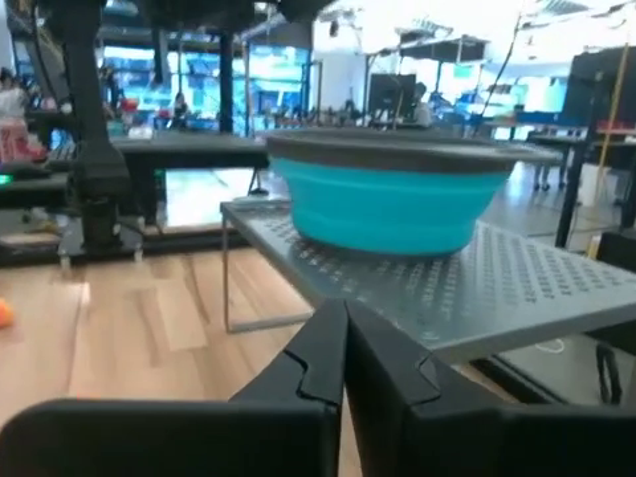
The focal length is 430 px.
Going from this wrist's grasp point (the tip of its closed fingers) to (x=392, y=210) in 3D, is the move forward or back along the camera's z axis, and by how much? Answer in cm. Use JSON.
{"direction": "forward", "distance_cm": 15.4}

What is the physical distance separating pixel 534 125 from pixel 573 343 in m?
2.892

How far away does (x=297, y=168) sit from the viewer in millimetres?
273

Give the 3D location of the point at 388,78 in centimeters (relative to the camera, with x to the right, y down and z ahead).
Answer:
(73.6, -166.2, 449.1)

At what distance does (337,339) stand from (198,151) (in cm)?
104.5

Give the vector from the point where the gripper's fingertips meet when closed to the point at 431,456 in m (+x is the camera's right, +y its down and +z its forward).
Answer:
(0.005, 0.005, -0.061)

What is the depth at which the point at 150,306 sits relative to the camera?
54.4cm

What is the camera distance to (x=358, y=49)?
4.522 meters

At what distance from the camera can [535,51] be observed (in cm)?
440.8

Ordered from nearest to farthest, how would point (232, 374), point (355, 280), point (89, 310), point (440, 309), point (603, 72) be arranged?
point (440, 309) → point (355, 280) → point (232, 374) → point (89, 310) → point (603, 72)

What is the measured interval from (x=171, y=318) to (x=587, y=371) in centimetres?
196.0

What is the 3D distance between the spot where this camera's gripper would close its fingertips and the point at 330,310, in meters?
0.014

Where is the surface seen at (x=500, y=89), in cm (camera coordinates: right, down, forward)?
(188.7, -154.5, 448.0)

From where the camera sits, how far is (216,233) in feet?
2.639

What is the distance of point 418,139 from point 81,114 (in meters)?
0.516

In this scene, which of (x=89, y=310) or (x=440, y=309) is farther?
(x=89, y=310)

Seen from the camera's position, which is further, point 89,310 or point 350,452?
point 89,310

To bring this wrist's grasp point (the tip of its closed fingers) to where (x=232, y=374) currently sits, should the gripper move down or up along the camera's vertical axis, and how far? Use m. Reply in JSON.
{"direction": "down", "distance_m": 0.114}

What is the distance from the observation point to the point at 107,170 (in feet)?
2.157

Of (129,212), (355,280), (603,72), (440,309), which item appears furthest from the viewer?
(603,72)

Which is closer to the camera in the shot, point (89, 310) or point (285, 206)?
point (285, 206)

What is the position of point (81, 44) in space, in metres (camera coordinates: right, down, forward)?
(-0.345, -0.283, 0.616)

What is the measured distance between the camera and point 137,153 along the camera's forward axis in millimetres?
992

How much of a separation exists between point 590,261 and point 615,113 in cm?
255.1

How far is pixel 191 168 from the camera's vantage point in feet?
3.482

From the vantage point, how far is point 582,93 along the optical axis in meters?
2.632

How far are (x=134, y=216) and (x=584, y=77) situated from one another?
2.817 m
